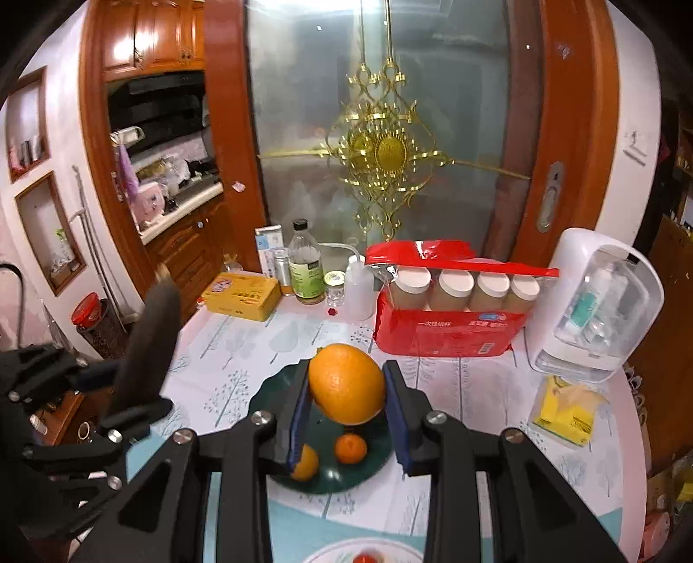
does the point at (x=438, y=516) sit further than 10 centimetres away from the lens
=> No.
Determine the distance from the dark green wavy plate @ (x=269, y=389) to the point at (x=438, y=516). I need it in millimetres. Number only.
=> 428
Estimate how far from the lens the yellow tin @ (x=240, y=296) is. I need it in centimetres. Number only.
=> 57.7
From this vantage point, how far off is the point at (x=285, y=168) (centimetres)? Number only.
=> 54.3
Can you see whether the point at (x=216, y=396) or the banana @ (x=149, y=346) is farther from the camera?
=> point at (x=216, y=396)
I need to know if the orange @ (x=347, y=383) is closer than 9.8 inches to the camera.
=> Yes.
